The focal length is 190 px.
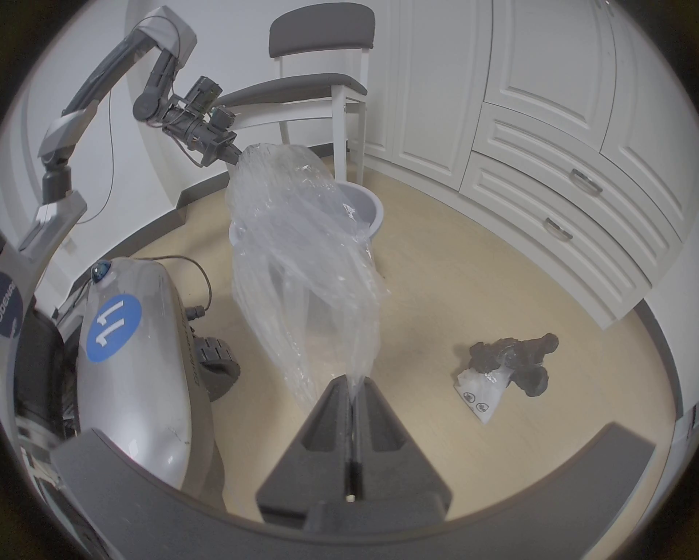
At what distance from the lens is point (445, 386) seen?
1.023 feet

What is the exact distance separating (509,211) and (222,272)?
0.990 metres

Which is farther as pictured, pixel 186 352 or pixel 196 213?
pixel 196 213

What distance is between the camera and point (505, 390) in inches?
11.40

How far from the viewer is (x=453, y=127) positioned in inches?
20.80

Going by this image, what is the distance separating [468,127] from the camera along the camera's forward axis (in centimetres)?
48.6

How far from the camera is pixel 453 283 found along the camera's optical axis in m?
0.473

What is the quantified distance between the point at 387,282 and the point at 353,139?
3.328 feet

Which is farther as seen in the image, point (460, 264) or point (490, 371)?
point (460, 264)

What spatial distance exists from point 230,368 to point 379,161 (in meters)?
1.121

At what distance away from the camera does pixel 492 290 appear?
17.92 inches

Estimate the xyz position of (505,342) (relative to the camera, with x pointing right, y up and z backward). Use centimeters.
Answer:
(26.4, -10.3, -25.5)

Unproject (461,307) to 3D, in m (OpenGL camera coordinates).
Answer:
(0.277, -0.064, -0.425)

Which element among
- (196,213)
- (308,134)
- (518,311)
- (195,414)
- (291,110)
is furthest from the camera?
(308,134)

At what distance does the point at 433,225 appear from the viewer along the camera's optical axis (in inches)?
25.59

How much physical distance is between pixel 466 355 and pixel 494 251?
431 mm

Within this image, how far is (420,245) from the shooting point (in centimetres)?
57.4

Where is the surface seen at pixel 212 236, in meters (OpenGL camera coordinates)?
(-0.549, 0.180, -0.638)

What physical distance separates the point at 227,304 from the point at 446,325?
1.780 feet

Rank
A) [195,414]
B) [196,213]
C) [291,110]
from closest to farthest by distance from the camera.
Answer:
1. [195,414]
2. [291,110]
3. [196,213]

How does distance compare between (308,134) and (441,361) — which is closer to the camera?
(441,361)

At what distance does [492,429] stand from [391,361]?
25.0cm

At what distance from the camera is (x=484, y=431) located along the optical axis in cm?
24.7
